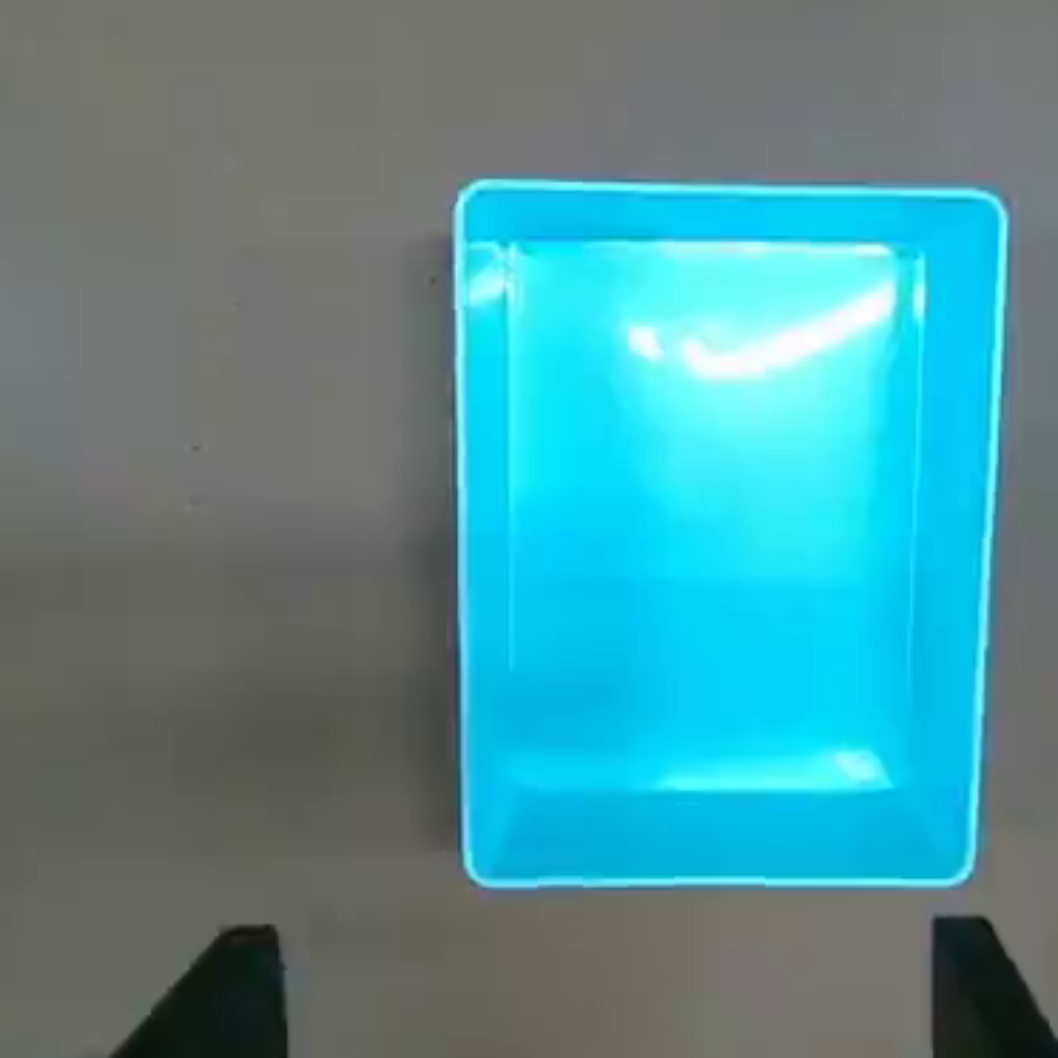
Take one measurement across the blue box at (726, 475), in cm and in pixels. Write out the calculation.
Actual size ≈ 32.1 cm
Endpoints: (718, 884), (732, 187)
Size in pixels = sqrt((732 - 718)^2 + (884 - 187)^2) = 697 px
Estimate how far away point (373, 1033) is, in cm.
61.3
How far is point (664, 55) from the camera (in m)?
0.559
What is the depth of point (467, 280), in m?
0.503
